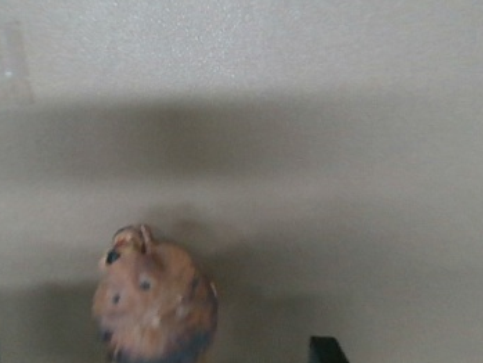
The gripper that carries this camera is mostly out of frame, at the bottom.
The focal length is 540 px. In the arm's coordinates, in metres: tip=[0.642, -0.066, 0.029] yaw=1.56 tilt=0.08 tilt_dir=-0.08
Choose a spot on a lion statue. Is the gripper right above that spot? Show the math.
Lion statue: pixel (154, 330)
Where the gripper would land: (154, 350)
Offset right in the picture ≈ 0.002 m
Offset up in the picture ≈ 0.022 m
Picture right, in the arm's axes = (cos(yaw), sin(yaw)) = (cos(1.56), sin(1.56)) = (0.011, 1.000)
Picture up, in the arm's axes = (-sin(yaw), cos(yaw)) = (-1.000, 0.011)
Move = offset right × picture right + offset up × picture up = 0.002 × (0.011, 1.000) + 0.022 × (-1.000, 0.011) = (-0.022, 0.002) m
Target = tip + move = (0.642, -0.066) + (-0.022, 0.002) = (0.620, -0.064) m
Distance to move = √((-0.022)² + 0.002²) = 0.022 m
Lined up (within 0.02 m)? 0.022 ≥ 0.02, so no
